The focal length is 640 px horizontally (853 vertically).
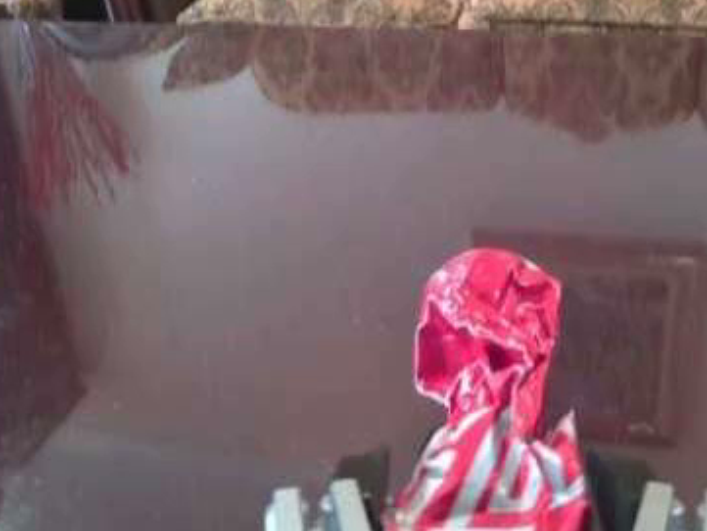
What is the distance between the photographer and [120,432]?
11.32 inches

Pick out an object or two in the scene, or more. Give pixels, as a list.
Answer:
- red wrapper (488, 414)

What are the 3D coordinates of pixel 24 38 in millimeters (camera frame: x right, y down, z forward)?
(-377, -199, 804)

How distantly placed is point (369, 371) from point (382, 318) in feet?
0.112

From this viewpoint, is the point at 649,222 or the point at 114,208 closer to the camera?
the point at 649,222

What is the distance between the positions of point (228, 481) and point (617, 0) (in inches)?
37.31

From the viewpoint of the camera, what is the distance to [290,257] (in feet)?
1.263

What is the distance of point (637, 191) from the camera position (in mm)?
407

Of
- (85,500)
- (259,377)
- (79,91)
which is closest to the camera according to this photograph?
(85,500)

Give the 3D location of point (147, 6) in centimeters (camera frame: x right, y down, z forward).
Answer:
(-38.2, -36.8, 127.8)

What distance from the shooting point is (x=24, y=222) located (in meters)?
0.446

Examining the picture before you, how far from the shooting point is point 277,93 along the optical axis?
1.947 ft

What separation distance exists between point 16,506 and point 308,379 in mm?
117

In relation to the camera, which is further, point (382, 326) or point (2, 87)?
point (2, 87)

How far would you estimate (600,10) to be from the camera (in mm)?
971

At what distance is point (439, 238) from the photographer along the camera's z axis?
1.257 ft

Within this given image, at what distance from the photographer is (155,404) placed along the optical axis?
0.983 feet

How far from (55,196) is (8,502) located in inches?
9.59
